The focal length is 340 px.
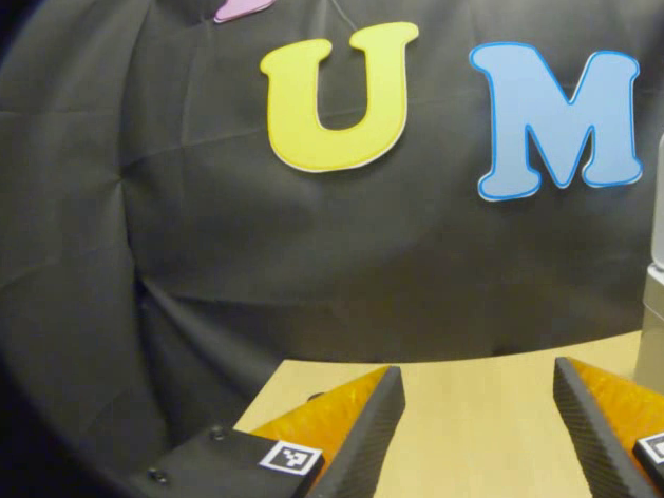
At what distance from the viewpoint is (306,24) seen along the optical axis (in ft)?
1.879

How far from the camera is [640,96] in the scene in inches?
14.64

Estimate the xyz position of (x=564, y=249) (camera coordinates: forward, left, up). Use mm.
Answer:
(498, -409, -8)

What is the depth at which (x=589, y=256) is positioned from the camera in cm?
48.3

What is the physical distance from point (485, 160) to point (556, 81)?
0.227 m

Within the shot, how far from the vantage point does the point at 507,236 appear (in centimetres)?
52.9

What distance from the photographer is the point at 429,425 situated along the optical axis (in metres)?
0.473

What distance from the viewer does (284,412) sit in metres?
0.577

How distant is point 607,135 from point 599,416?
2.011 ft

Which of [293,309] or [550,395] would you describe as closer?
[550,395]

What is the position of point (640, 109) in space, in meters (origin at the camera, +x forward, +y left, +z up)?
(0.380, -0.553, 0.306)

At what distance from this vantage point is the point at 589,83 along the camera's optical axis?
0.409 meters

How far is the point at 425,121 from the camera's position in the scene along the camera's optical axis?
53.4 centimetres

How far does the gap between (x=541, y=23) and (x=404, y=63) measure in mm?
290

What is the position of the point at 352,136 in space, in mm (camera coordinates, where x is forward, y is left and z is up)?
(583, -26, 228)

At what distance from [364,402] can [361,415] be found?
0.010 metres

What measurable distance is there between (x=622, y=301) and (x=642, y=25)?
70.1 centimetres

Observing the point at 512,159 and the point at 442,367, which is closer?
the point at 512,159

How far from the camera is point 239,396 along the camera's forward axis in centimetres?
85.2

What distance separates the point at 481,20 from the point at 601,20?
0.263 m

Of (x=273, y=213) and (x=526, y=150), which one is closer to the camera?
(x=526, y=150)
